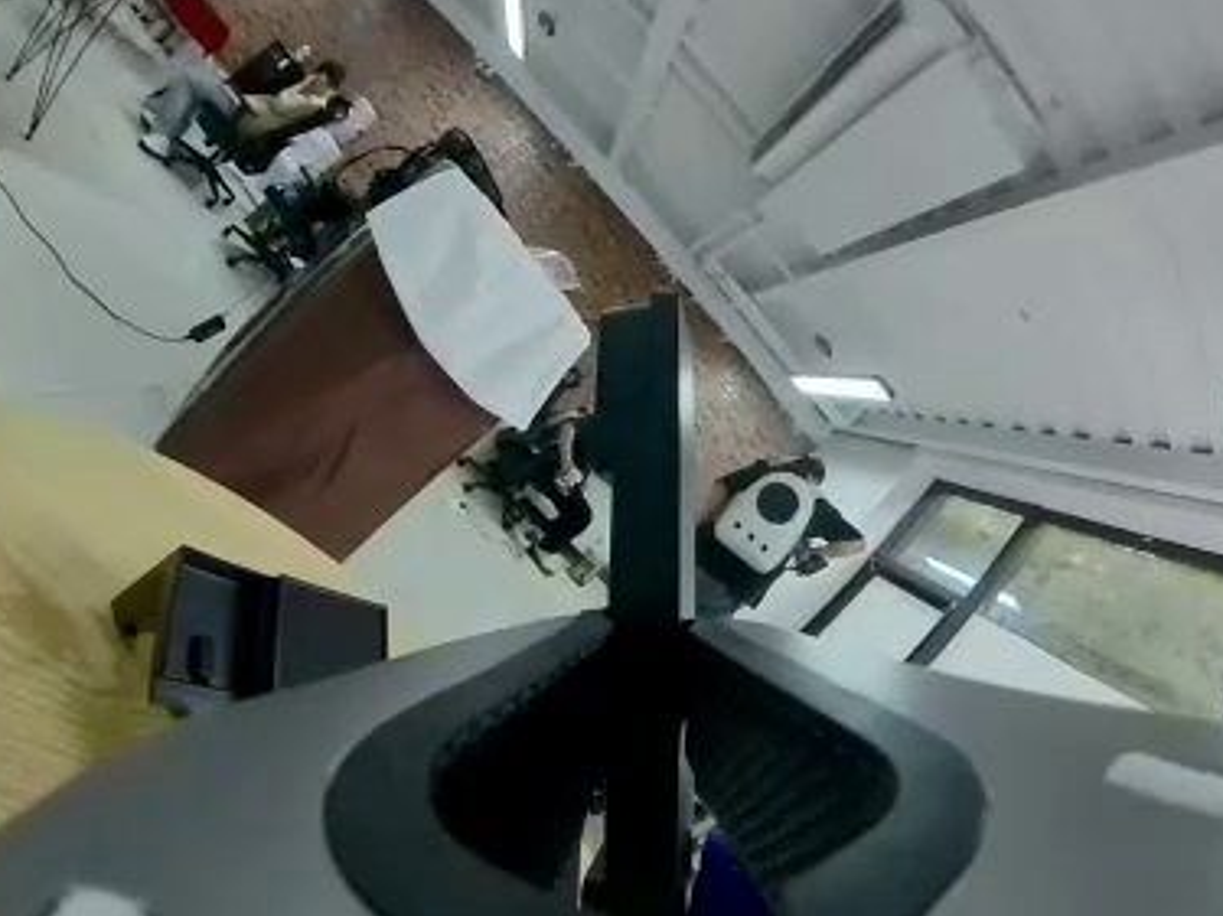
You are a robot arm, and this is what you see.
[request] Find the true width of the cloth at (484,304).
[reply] 217 millimetres
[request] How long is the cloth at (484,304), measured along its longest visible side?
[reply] 431 millimetres
